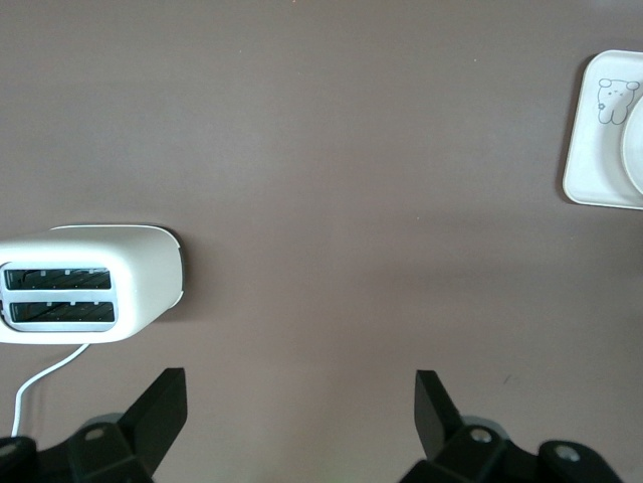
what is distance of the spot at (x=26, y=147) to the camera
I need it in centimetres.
Close to 59.1 cm.
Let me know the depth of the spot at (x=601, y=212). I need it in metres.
0.607 m.
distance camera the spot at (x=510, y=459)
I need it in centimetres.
About 10.0 cm from the camera.
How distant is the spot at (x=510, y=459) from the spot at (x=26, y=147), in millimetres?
I get 734 mm.
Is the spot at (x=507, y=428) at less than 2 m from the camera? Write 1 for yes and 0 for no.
1
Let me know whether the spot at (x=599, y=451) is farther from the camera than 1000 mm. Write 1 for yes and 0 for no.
0
